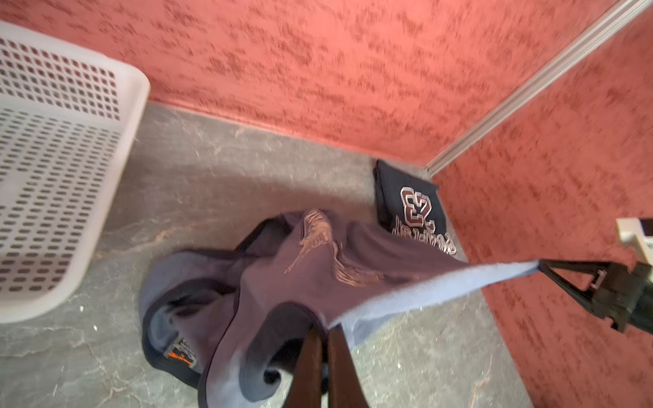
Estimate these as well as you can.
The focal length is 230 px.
Distance of the point at (369, 150) from the lens? No need to be exact. 75 cm.
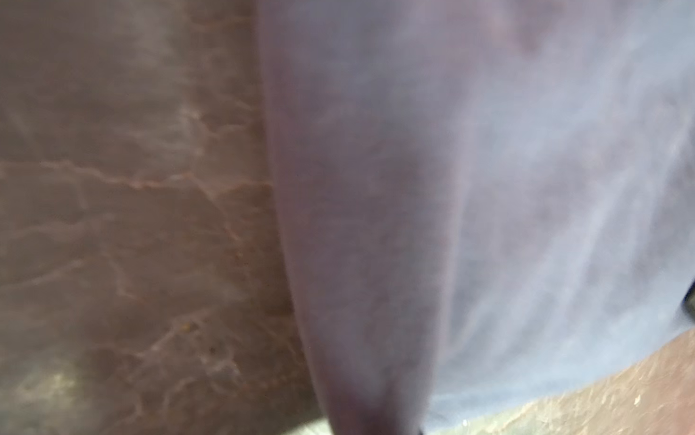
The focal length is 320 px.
Distance of the point at (364, 400) from the lens? No need to be exact. 9 cm.
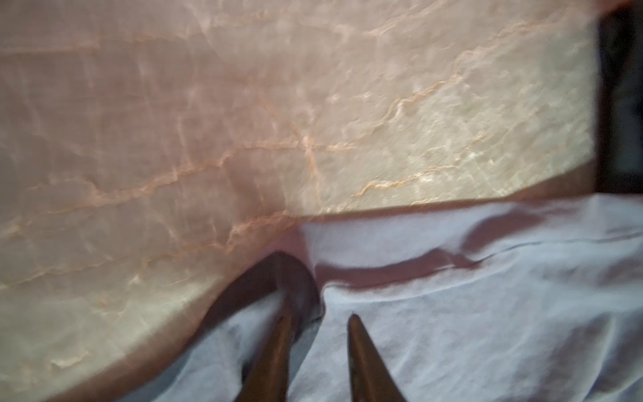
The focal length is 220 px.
Distance of the point at (337, 119) from the lens? No need to be exact. 14 cm.
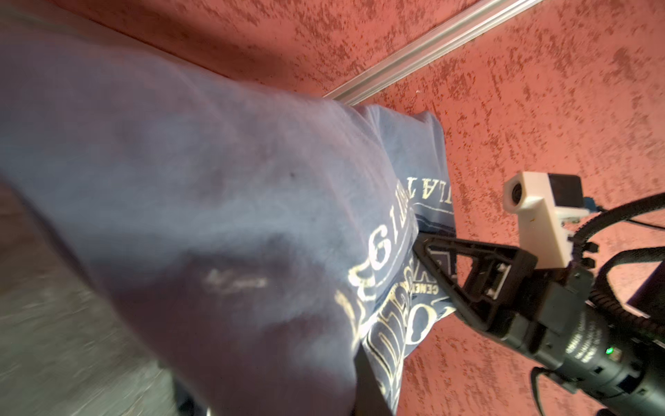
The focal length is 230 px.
Distance of the point at (478, 280) from the lens? No need to be exact. 20 cm.
